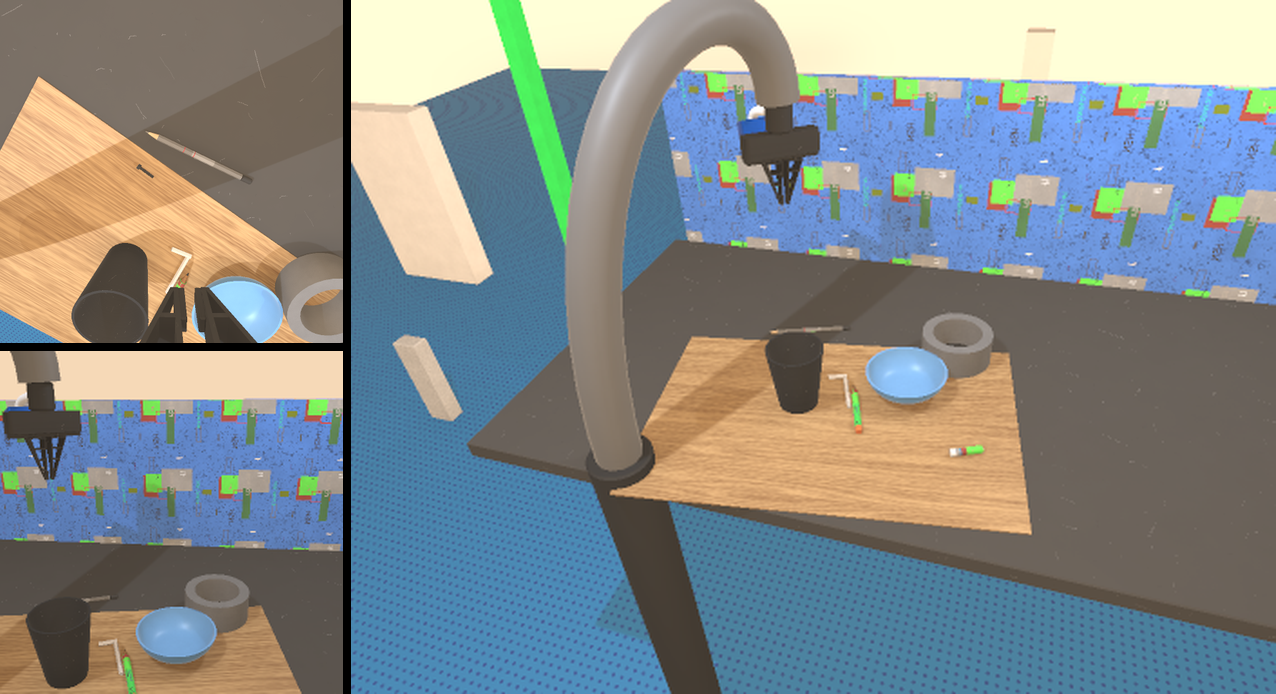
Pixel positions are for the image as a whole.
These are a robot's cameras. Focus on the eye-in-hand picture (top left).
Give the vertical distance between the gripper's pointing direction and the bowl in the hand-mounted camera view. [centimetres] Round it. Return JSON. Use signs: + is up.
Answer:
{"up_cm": -23}
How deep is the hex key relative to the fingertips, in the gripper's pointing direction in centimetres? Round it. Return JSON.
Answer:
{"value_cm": 24}
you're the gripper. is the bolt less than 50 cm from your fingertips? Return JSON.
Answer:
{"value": true}
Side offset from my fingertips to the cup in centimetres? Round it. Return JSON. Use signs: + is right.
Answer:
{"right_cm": -8}
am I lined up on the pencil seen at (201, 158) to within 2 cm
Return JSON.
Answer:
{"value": false}
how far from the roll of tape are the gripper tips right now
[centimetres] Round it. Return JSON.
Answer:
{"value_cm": 38}
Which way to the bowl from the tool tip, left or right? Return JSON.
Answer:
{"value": "right"}
